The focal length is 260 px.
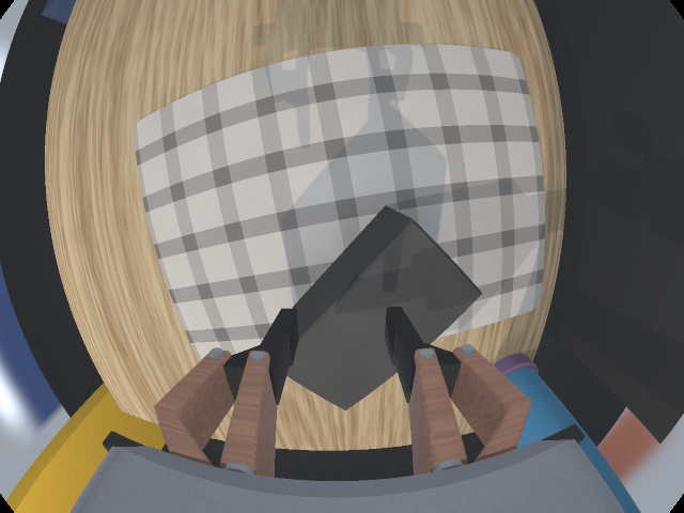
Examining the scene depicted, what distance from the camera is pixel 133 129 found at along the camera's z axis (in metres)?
0.184

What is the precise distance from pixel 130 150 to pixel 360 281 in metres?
0.267

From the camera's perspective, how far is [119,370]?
0.272 m

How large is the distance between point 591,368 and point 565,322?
0.138 m

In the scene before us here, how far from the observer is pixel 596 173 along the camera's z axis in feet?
1.069

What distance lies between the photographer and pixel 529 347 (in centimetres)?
25.3

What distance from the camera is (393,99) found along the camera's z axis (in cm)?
18.2

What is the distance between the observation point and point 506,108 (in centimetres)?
17.9

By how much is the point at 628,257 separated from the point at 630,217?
7.3 cm

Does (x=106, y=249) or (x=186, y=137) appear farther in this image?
(x=106, y=249)

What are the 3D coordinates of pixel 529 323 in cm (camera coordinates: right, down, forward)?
(22.1, 7.9, 24.2)

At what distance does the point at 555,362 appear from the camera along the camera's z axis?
1.331 meters

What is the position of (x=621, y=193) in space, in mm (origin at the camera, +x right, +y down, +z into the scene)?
(523, -117, 269)

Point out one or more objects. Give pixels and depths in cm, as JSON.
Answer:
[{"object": "block", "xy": [359, 304], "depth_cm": 13.4}]

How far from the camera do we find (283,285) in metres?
0.225

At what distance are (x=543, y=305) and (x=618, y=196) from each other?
0.337 metres

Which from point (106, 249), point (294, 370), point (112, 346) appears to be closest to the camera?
point (294, 370)

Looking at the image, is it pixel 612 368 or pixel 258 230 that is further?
pixel 612 368
